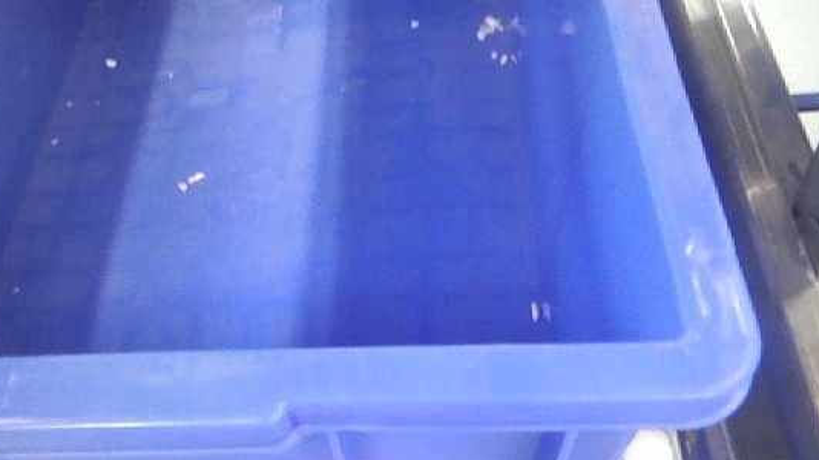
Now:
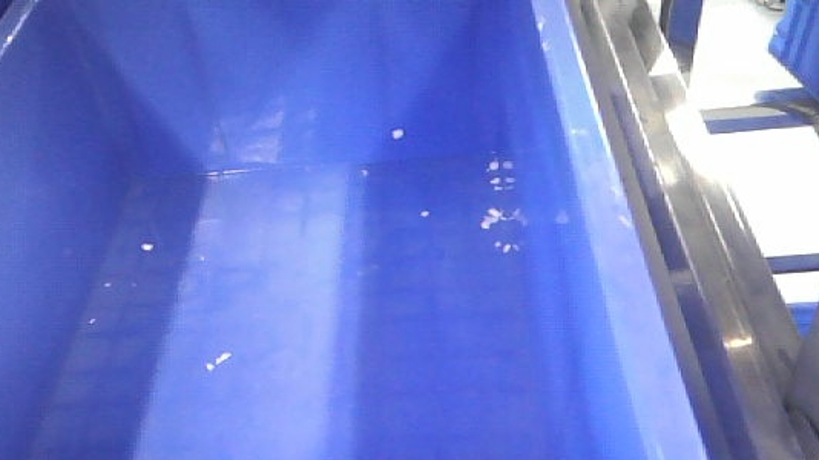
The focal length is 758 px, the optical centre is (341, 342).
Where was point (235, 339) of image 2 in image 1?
[209, 159]
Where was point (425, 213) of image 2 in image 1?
[415, 24]
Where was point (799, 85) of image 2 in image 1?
out of view
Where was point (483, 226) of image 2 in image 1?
[479, 36]
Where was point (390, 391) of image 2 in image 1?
[375, 210]
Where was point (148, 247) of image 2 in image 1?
[111, 63]
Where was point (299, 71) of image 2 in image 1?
out of view
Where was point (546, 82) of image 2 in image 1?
out of view
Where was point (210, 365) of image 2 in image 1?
[183, 185]
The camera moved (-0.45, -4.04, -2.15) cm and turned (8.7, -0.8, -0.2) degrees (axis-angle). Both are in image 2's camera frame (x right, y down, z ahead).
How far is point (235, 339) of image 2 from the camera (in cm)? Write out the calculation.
Same point in image 1: (209, 159)
Lens distortion: small
Without the rotation = (209, 159) rotated by (-8.7, 0.8, 0.2) degrees = (223, 277)
Parallax in y = 277 − 339 = -62 px
Pixels from centre = 277 − 342 = -65 px
Depth = (focal length × move down − pixels from centre × move ahead) ÷ parallax = (758 × (-4.04) − (-65) × (-2.15)) ÷ (-62) = (-3062.32 − 139.75) ÷ (-62) = -3202.07 ÷ (-62) = 51.6 cm
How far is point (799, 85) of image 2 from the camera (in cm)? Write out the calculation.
Same point in image 1: out of view, so can't triangulate
Depth by eye ≈ 102.9 cm
